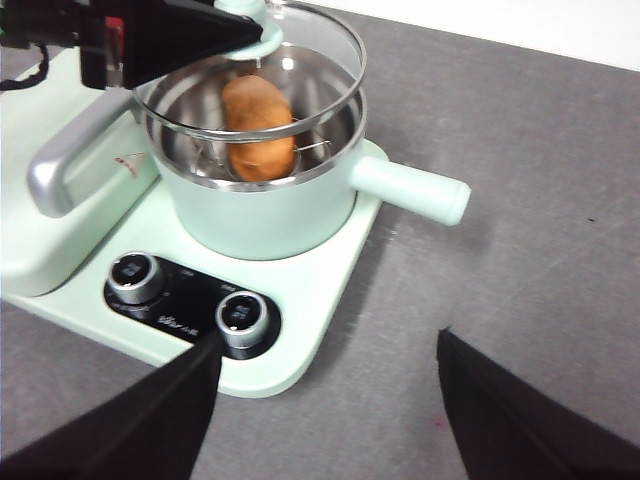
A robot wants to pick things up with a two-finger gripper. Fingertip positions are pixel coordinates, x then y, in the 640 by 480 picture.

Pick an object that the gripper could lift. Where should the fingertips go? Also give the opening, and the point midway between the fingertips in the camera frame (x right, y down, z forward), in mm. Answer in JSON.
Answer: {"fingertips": [[203, 335], [282, 311]], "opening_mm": 55, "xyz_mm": [-57, 58, 309]}

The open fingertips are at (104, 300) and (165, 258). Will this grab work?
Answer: Yes

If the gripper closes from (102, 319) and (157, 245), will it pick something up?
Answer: No

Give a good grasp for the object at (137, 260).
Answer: [[121, 247], [155, 323]]

